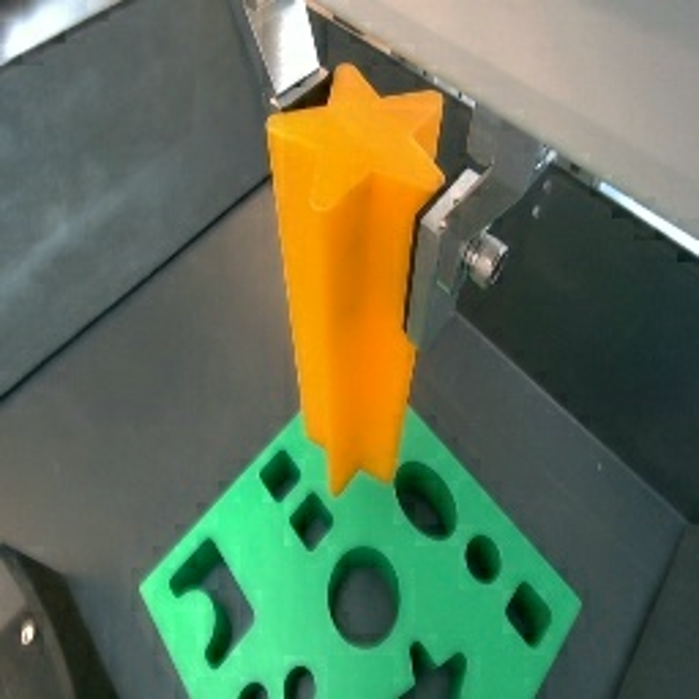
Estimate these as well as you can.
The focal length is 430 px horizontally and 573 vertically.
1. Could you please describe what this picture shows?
A gripper with metal fingers holds a tall orange star-shaped prism over a green board with variously shaped holes, against dark grey surfaces.
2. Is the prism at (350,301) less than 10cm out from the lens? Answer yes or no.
no
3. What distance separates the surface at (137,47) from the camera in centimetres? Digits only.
42.0
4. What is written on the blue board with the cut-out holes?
The board is green, with no visible writing.
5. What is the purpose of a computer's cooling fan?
It moves air through the computer to carry heat away from its components.
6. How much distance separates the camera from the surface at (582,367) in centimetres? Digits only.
37.1
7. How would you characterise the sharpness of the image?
Somewhat soft and low in resolution.
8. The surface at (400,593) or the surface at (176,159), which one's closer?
surface at (400,593)
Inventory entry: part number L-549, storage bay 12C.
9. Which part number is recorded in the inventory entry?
L-549
